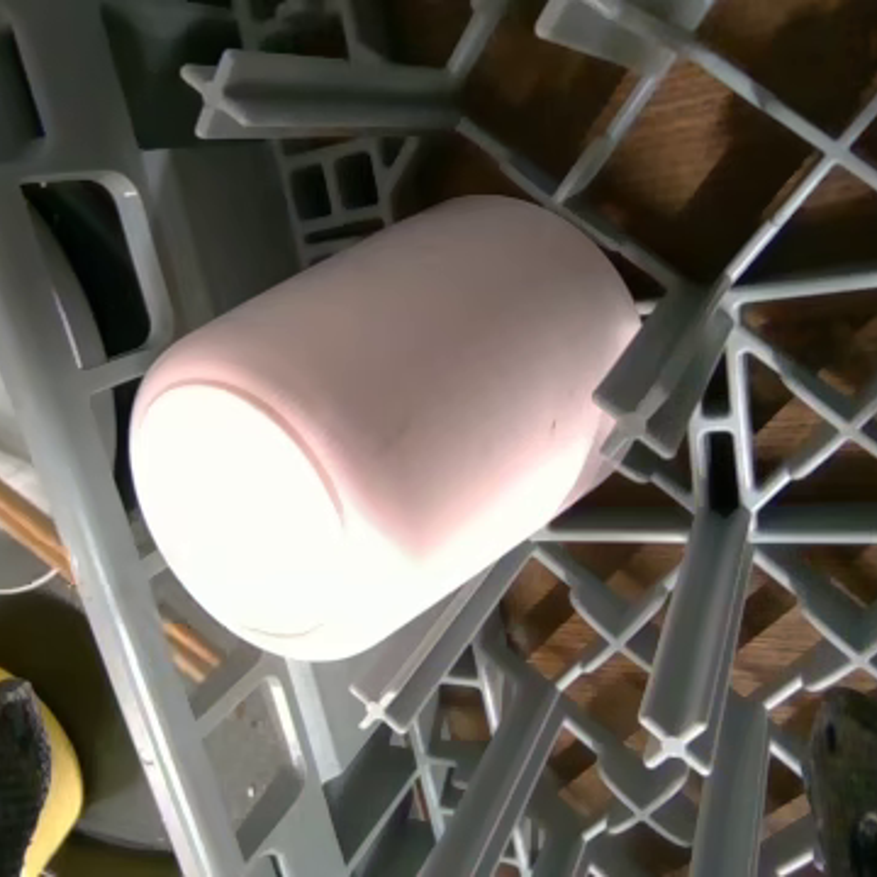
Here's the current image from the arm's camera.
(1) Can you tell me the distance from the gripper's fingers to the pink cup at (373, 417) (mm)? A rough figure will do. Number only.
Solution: 42
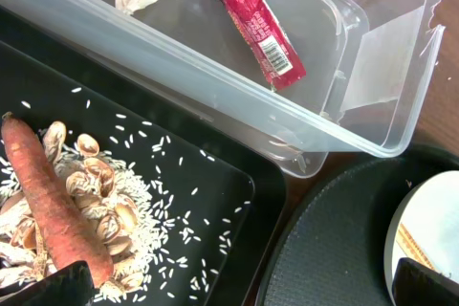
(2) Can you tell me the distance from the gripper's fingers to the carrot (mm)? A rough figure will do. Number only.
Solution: 156
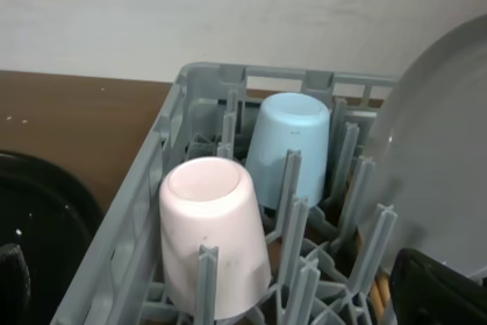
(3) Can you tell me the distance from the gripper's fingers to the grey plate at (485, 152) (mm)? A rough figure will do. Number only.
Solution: 233
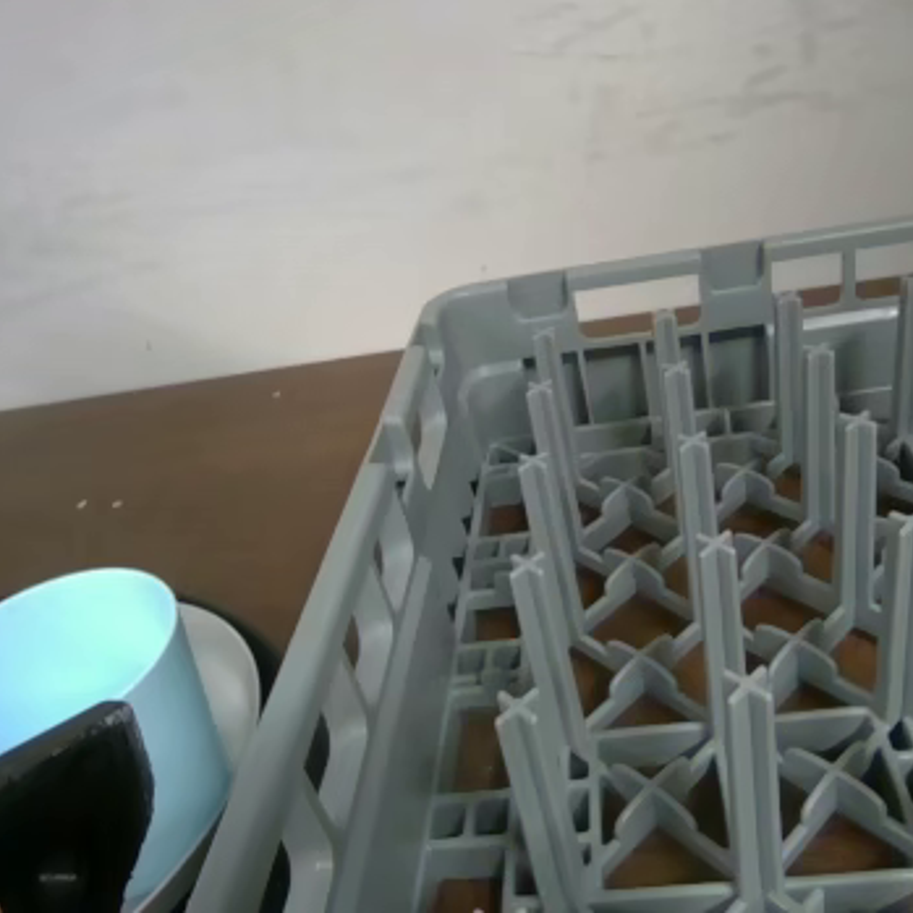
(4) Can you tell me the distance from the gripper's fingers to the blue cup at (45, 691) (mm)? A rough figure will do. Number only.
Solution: 252
